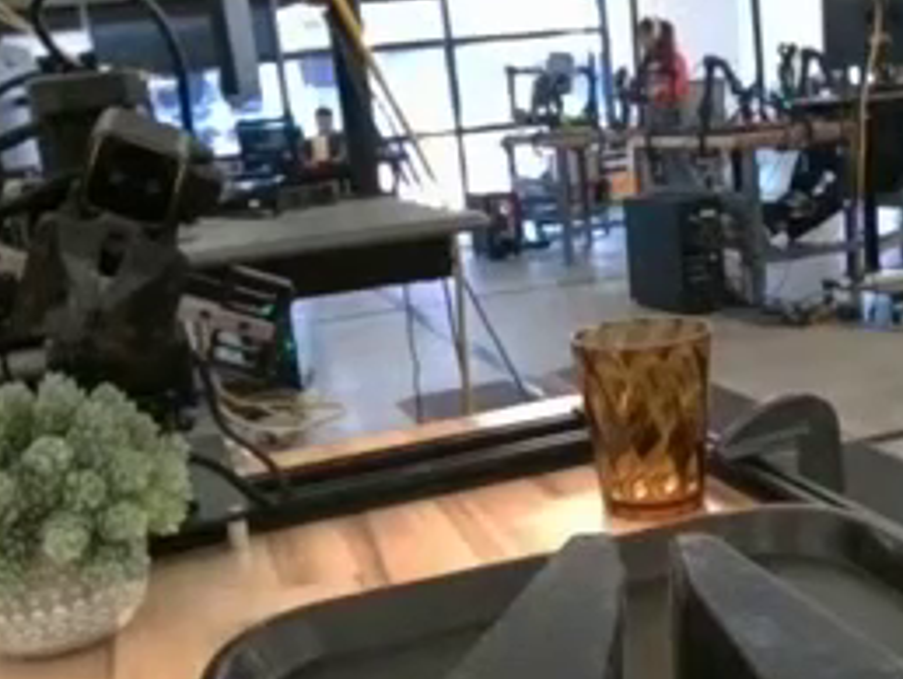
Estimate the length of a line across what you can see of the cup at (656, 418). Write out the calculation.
Physical size ≈ 7.2 cm
Edges: (589, 418), (705, 418)
Apparent size = 705 − 589 = 116 px
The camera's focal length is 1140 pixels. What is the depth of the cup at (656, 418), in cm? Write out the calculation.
Depth = focal length × physical size ÷ apparent size = 1140 × 7.2 ÷ 116 = 70.8 cm
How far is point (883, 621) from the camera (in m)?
0.557
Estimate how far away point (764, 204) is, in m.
5.025
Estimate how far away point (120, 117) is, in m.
0.570
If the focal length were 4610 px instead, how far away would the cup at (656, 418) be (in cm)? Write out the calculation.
Depth = focal length × physical size ÷ apparent size = 4610 × 7.2 ÷ 116 = 286.1 cm
